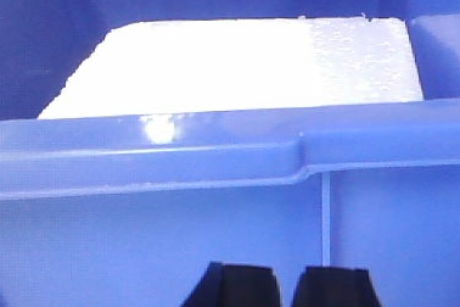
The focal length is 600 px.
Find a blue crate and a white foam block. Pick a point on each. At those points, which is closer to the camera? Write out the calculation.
Blue crate: pixel (52, 239), depth ≈ 21.1 cm
White foam block: pixel (219, 65), depth ≈ 43.0 cm
Compare the depths: 21.1 < 43.0
Answer: blue crate
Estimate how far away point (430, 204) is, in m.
0.208
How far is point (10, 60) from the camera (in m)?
0.427
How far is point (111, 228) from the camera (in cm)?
20.8
